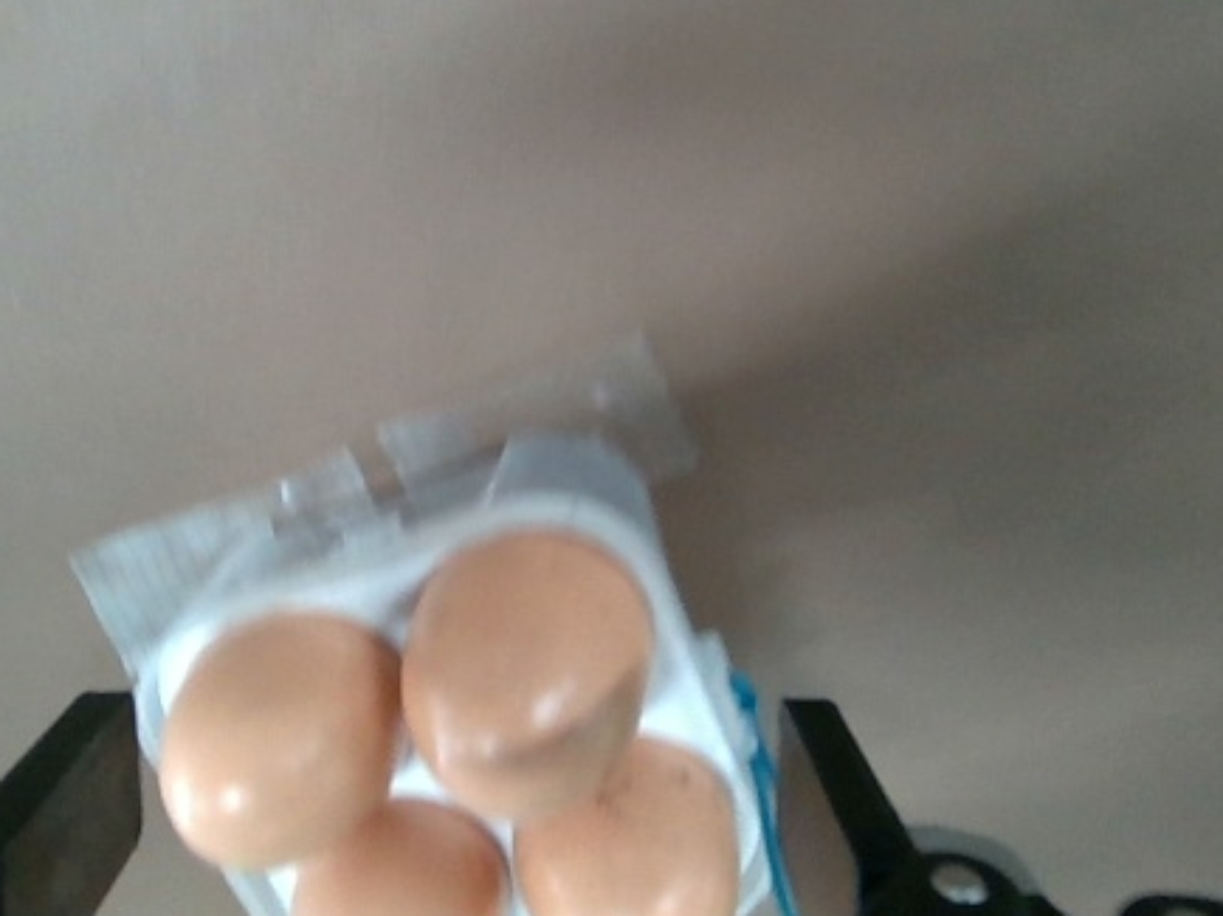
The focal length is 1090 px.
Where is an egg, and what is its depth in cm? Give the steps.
Position in the image: (286, 714)
Edges: (278, 615), (278, 861)
Size in pixels = 861 - 615 = 246 px
True size: about 4.0 cm
Distance from the camera = focal length * true size / size in pixels = 1090 * 4.0 / 246 = 17.7 cm
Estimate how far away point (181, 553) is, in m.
0.231
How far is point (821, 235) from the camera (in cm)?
20.2
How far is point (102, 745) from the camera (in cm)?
13.7
